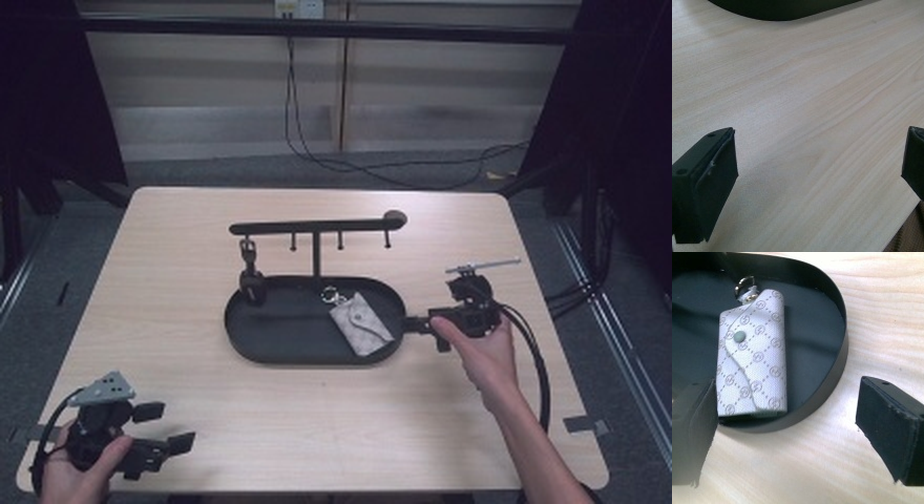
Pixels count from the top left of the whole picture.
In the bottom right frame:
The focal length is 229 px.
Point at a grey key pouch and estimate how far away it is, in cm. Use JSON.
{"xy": [754, 357], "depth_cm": 18.4}
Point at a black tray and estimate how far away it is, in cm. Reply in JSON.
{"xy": [828, 378], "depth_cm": 15.6}
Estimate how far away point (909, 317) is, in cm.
17.2
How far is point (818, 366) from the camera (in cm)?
18.3
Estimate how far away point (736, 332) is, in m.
0.20
